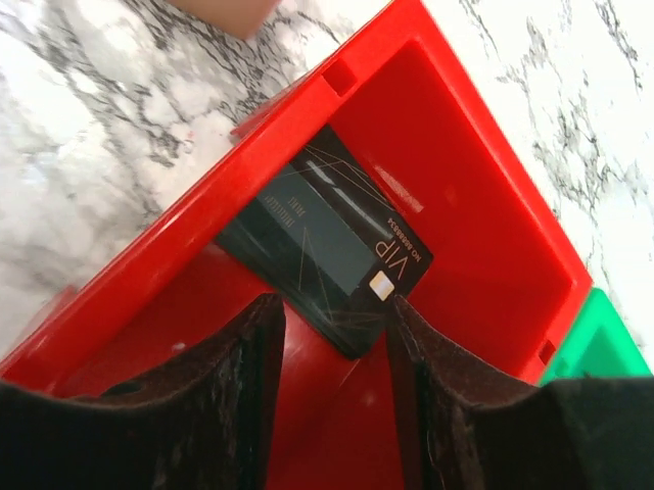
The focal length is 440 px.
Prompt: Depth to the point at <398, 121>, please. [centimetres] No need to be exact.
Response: approx. 15 centimetres

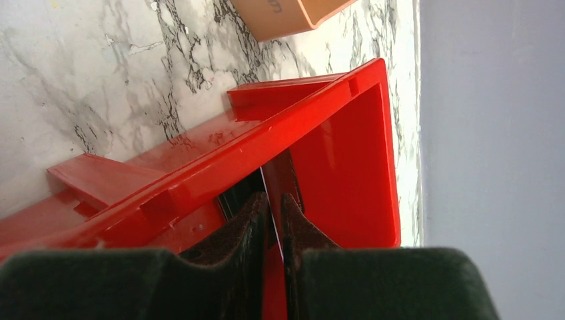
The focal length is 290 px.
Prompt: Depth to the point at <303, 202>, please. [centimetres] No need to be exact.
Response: approx. 21 centimetres

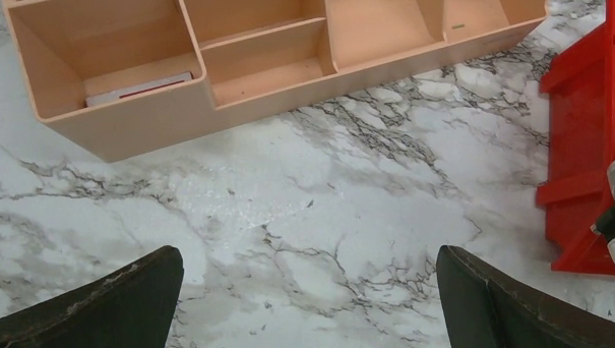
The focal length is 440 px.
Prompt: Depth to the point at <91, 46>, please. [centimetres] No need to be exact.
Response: approx. 28 centimetres

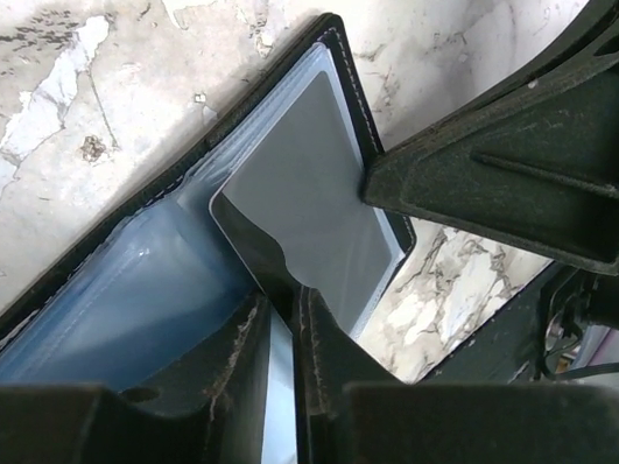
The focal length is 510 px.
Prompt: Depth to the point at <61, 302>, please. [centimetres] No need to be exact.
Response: approx. 11 centimetres

